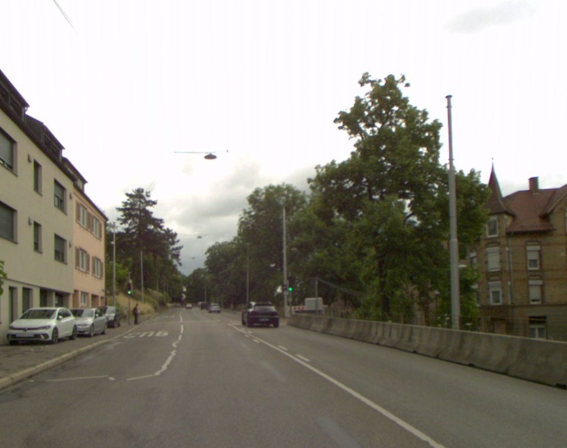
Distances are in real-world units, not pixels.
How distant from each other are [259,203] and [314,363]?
45.3 metres

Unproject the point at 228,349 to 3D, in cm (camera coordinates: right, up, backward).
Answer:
(-194, -428, -1617)

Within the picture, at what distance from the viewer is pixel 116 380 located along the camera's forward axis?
33.4 ft

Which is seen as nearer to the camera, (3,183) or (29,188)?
(3,183)

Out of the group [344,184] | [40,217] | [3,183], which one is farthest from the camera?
[344,184]

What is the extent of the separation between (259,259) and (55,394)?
175 feet

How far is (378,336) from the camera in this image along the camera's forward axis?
58.7ft

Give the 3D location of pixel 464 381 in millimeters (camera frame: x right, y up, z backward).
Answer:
(3394, -3024, -9539)

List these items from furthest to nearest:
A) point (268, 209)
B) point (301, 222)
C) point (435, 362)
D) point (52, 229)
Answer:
point (268, 209) > point (301, 222) > point (52, 229) > point (435, 362)

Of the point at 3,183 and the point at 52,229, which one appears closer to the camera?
the point at 3,183

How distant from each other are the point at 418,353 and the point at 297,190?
41.8 meters

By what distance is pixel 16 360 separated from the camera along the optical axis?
12689 millimetres

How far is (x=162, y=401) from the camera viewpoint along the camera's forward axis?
25.7 ft

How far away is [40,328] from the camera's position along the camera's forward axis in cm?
1667

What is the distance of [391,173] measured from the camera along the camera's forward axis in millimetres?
24543

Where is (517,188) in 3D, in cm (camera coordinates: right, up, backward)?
(2289, 307, -5367)

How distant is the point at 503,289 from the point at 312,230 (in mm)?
18174

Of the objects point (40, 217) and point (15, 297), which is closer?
point (15, 297)

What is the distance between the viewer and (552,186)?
53.4 meters

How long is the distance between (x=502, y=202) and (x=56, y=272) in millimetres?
40359

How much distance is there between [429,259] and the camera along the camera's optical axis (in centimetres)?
2522

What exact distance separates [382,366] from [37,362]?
926cm

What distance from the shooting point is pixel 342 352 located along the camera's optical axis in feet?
46.4
